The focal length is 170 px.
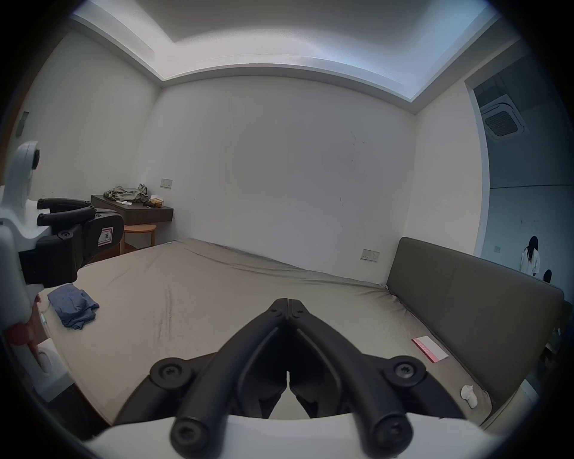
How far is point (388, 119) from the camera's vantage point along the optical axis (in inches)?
50.92

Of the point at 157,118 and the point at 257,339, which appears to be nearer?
the point at 257,339

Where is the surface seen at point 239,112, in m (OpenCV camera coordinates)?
(-0.473, -1.168, 1.392)

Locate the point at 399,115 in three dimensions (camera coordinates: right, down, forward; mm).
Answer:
(1202, -1220, 1272)

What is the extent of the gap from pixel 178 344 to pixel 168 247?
3.234ft

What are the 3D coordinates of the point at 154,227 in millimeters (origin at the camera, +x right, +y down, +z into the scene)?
(-1149, -25, 1198)

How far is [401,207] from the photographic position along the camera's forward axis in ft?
4.525

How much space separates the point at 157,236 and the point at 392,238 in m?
2.500

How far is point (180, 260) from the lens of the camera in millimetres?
1008

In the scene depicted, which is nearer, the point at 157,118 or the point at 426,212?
the point at 426,212

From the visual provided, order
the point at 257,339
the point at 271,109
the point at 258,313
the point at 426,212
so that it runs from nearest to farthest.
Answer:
the point at 257,339
the point at 258,313
the point at 426,212
the point at 271,109

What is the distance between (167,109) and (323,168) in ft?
6.797

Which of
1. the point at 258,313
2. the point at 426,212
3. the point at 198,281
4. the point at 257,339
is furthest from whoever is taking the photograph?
the point at 426,212

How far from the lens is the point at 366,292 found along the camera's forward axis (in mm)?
1220

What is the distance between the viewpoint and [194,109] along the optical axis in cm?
141.7

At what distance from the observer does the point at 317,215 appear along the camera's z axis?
1.448 m

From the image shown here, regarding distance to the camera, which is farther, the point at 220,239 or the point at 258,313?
the point at 220,239

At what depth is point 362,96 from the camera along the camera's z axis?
128.5 centimetres

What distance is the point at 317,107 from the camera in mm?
1337

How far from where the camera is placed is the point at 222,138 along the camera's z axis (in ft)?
4.706

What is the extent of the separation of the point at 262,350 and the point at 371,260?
5.305ft

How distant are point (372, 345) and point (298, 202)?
1.179 meters

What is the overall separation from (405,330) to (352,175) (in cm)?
126.4
